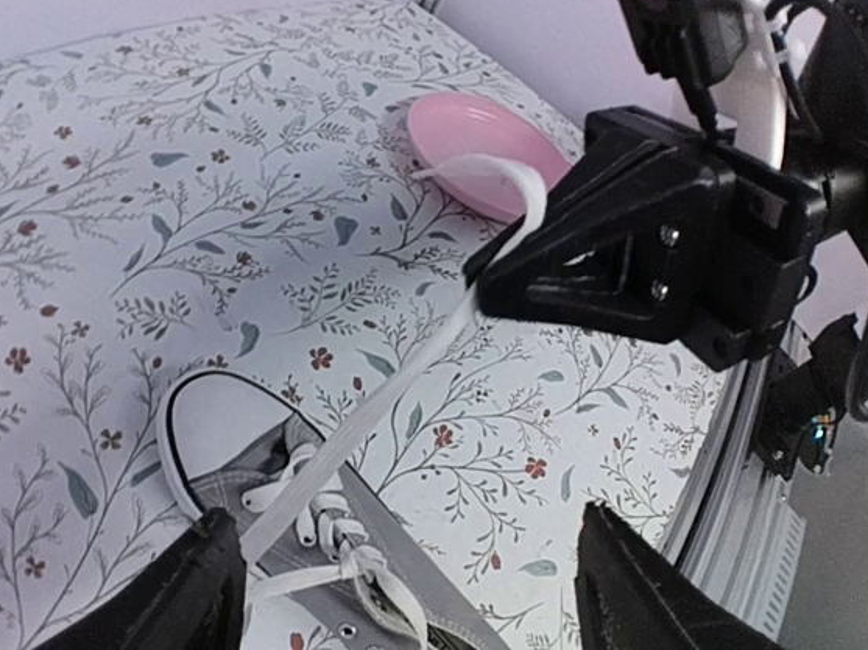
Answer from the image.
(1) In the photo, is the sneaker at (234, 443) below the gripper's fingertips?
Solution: No.
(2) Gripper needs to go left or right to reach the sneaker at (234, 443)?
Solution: Going by the photo, left.
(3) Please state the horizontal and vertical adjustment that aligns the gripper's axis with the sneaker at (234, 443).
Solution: The gripper should go 87 mm left and 96 mm down.
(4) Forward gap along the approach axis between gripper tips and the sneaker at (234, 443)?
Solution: 121 mm.
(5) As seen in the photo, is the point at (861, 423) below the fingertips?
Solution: No.
